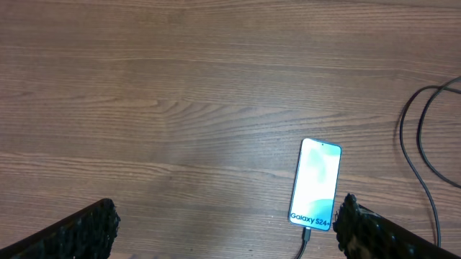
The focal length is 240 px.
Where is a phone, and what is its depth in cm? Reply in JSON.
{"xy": [314, 190], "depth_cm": 42.9}
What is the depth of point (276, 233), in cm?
42.1
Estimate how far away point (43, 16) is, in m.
0.496
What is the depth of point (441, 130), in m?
0.461
